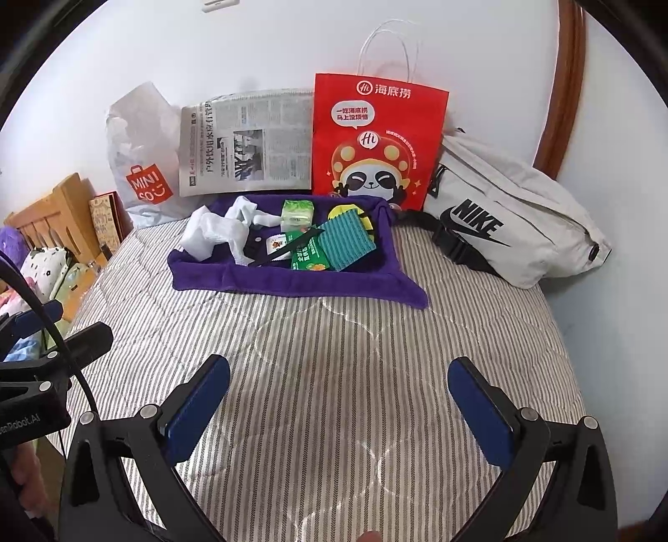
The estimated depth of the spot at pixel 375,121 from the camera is fifteen inches.
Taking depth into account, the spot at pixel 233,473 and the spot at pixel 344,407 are six inches apart.
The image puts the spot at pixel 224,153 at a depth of seventeen inches.
